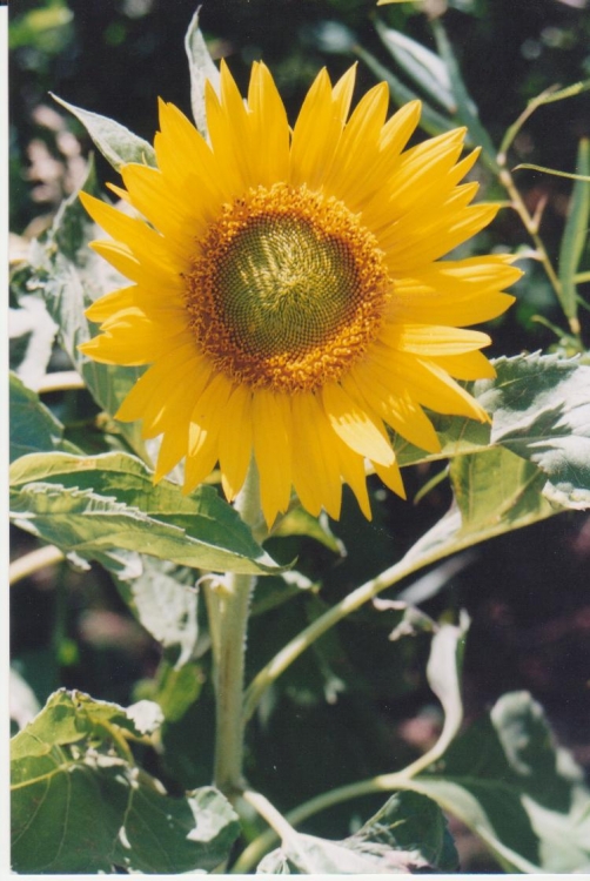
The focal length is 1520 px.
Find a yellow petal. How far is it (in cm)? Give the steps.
Pixel: (273, 450)
Endpoints: (270, 391), (273, 522)
Size in pixels = sqrt((273 - 270)^2 + (522 - 391)^2) = 131 px
Actual size: about 4.9 cm
Depth = focal length * actual size / size in pixels = 1520 * 4.9 / 131 = 56.9 cm
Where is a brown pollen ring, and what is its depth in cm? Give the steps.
Pixel: (286, 289)
Endpoints: (253, 385), (319, 193)
Size in pixels = sqrt((319 - 253)^2 + (385 - 193)^2) = 203 px
Actual size: about 7.6 cm
Depth = focal length * actual size / size in pixels = 1520 * 7.6 / 203 = 56.9 cm
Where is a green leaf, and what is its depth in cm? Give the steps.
Pixel: (71, 301)
Endpoints: (64, 202), (141, 456)
Size in pixels = sqrt((141 - 64)^2 + (456 - 202)^2) = 265 px
Actual size: about 11.1 cm
Depth = focal length * actual size / size in pixels = 1520 * 11.1 / 265 = 63.7 cm
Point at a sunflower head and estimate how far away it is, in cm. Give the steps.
Pixel: (296, 289)
Endpoints: (268, 522), (324, 71)
Size in pixels = sqrt((324 - 268)^2 + (522 - 71)^2) = 454 px
Actual size: about 16.8 cm
Depth = focal length * actual size / size in pixels = 1520 * 16.8 / 454 = 56.2 cm
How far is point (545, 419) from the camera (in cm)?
54.9
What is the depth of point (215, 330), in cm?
56.9
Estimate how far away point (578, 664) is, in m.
0.718
